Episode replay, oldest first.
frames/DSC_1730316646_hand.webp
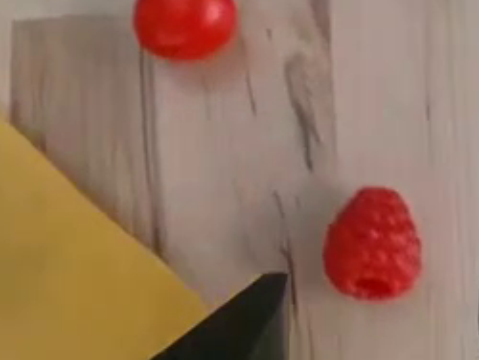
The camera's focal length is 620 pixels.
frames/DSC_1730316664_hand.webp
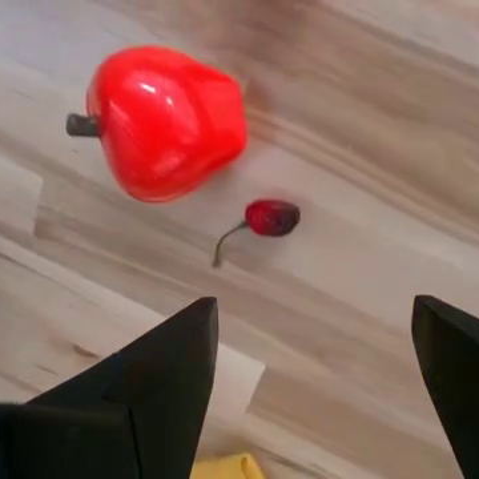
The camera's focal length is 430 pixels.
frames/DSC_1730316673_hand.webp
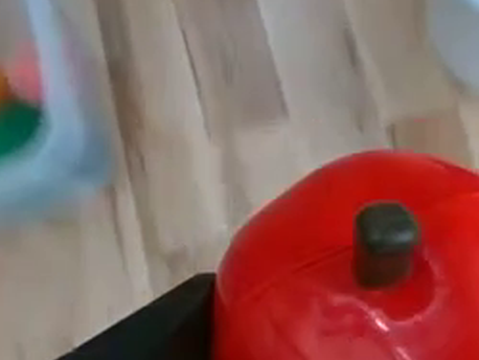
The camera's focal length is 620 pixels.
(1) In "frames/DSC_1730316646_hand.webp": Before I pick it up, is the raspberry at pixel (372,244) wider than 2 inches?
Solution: no
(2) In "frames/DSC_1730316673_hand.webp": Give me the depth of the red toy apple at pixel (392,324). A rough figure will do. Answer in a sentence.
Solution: I'd say 3 inches.
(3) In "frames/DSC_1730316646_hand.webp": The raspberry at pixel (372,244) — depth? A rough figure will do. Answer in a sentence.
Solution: It's roughly 5 inches from the lens.
